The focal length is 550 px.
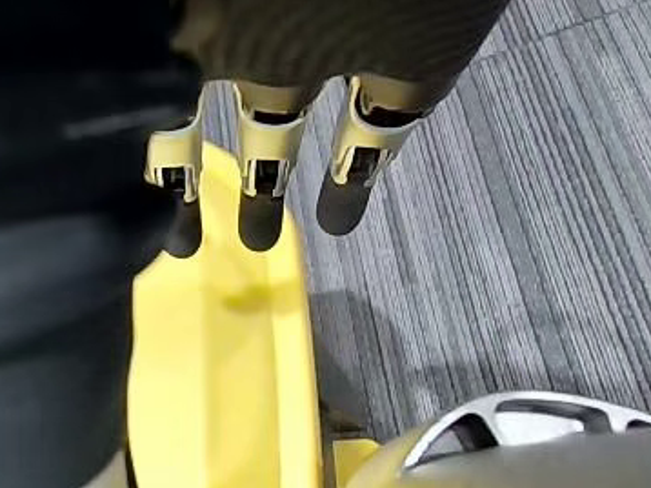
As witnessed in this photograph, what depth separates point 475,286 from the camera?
0.597m

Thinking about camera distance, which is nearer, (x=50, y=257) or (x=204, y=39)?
(x=50, y=257)

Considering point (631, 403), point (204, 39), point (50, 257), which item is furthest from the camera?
point (631, 403)

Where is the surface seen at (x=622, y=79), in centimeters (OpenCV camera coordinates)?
(29.5, -16.5, 64.9)

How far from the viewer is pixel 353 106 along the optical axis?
0.132 meters

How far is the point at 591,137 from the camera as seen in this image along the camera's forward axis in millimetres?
632

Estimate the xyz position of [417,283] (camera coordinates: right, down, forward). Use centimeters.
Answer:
(9.3, 4.3, 61.1)

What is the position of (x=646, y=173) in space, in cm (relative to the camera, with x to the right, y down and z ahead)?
(29.9, -6.4, 60.5)

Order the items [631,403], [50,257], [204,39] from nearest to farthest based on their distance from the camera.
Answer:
[50,257] → [204,39] → [631,403]

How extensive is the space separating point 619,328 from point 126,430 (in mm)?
569

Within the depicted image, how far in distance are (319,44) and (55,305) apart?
0.174 ft

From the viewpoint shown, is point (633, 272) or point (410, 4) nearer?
point (410, 4)

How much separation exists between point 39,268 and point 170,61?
0.027 m

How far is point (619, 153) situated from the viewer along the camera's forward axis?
0.619m

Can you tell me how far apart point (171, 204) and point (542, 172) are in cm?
61.4

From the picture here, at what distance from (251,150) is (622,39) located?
0.638m

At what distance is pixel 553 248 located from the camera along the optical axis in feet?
1.956

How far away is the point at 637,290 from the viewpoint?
0.565 m

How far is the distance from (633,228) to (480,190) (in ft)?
0.454

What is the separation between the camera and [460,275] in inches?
23.81

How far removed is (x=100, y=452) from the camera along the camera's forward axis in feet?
0.194

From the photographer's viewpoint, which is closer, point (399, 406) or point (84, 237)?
point (84, 237)

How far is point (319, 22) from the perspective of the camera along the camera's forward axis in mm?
77
